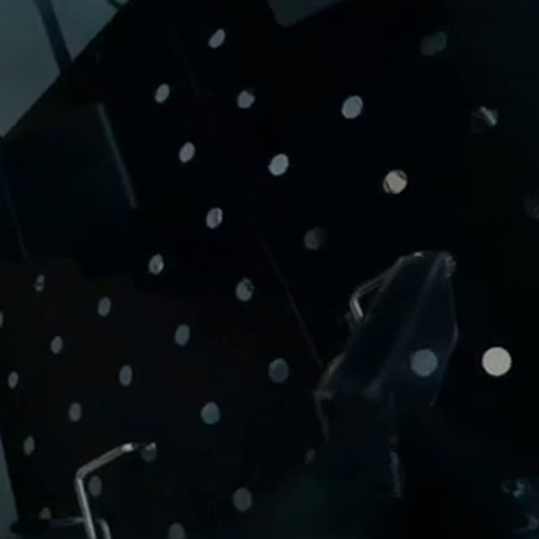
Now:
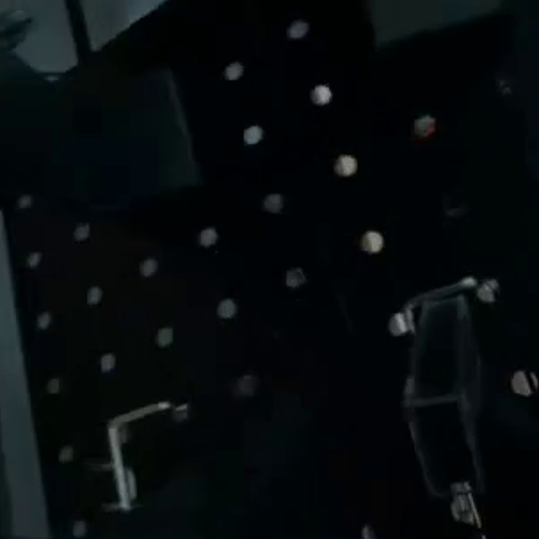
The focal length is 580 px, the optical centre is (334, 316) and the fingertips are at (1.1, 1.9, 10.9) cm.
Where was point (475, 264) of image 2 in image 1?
[426, 240]
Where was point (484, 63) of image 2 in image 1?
[405, 28]
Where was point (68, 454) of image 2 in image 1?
[47, 514]
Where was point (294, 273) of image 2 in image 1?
[243, 285]
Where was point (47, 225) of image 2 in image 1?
[6, 282]
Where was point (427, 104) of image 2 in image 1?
[354, 84]
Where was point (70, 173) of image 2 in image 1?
[2, 220]
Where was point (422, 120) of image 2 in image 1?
[349, 101]
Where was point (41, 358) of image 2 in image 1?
[14, 419]
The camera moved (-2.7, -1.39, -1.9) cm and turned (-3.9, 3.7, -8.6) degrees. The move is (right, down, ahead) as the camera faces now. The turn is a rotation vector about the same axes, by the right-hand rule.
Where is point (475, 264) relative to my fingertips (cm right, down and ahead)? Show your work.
Match in image 1: (426, 240)
Lens distortion: small
With the camera's turn undone = (426, 240) rotated by (3.9, -3.7, 8.6) degrees = (402, 212)
Disparity in x = 402 − 475 = -73 px
Pixels from centre = 402 − 334 = 68 px
Depth = (focal length × move right − pixels from centre × move ahead) ÷ disparity = (580 × (-2.7) − 68 × (-1.9)) ÷ (-73) = (-1566 − (-129.2)) ÷ (-73) = -1436.8 ÷ (-73) = 19.7 cm
Right of the camera = (x − centre x) × depth ÷ focal length = (475 − 334) × 19.7 ÷ 580 = 4.8 cm
Down from the camera = (y − centre y) × depth ÷ focal length = (264 − 316) × 19.7 ÷ 580 = -1.8 cm
From the fingertips = (right, down, depth) − fingertips = (4.8, -1.8, 19.7) − (1.1, 1.9, 10.9) = (3.7, -3.7, 8.8) cm
Between the fingers? no
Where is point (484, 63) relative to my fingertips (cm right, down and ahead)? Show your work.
Match in image 1: (405, 28)
Lens distortion: small
With the camera's turn undone = (405, 28) rotated by (3.9, -3.7, 8.6) degrees = (416, -9)
Disparity in y = -9 − 63 = -72 px
Pixels from centre = -9 − 316 = -325 px
Depth = (focal length × move down − pixels from centre × move ahead) ÷ disparity = (580 × (-1.39) − (-325) × (-1.9)) ÷ (-72) = (-806.2 − 617.5) ÷ (-72) = -1423.7 ÷ (-72) = 19.8 cm
Right of the camera = (x − centre x) × depth ÷ focal length = (484 − 334) × 19.8 ÷ 580 = 5.1 cm
Down from the camera = (y − centre y) × depth ÷ focal length = (63 − 316) × 19.8 ÷ 580 = -8.6 cm
From the fingertips = (right, down, depth) − fingertips = (5.1, -8.6, 19.8) − (1.1, 1.9, 10.9) = (4.0, -10.5, 8.9) cm
Between the fingers? no
